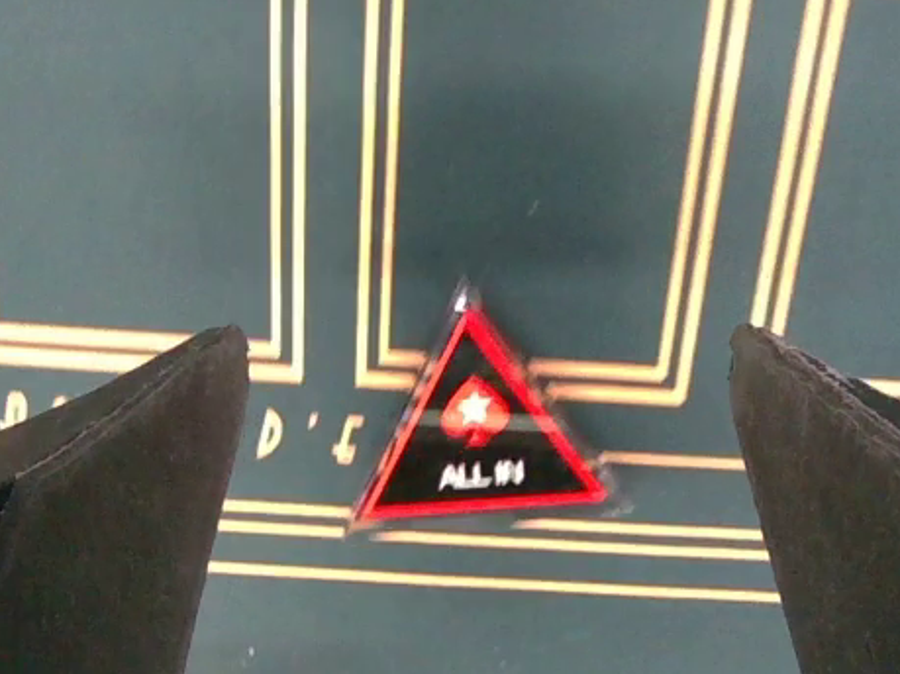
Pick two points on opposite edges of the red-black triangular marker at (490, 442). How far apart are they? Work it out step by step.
Actual size ≈ 5.4 cm
Edge pixels: (409, 404), (609, 499)
Size in pixels = √((609 − 409)² + (499 − 404)²) = 221 px
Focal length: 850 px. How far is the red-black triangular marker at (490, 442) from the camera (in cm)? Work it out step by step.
Depth = focal length × actual size / size in pixels = 850 × 5.4 / 221 = 20.8 cm
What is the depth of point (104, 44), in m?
0.177
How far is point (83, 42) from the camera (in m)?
0.177
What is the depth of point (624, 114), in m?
0.184
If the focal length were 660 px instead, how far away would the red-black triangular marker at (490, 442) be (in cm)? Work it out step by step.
Depth = focal length × actual size / size in pixels = 660 × 5.4 / 221 = 16.1 cm
